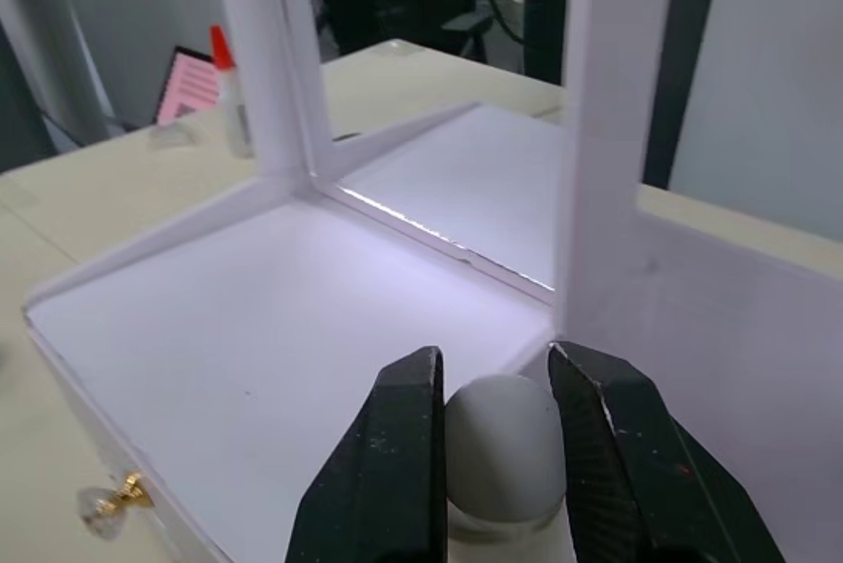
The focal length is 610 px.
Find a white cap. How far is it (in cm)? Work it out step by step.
Pixel: (502, 419)
Endpoints: (502, 375), (507, 521)
Apparent size = sqrt((507 - 502)**2 + (521 - 375)**2) = 146 px
True size ~ 2.1 cm
Distance from the camera = focal length * true size / apparent size = 610 * 2.1 / 146 = 8.8 cm
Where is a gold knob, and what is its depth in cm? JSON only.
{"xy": [99, 507], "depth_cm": 19.3}
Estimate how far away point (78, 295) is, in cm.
22.2
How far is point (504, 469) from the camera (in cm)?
8.2
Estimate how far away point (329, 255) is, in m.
0.24
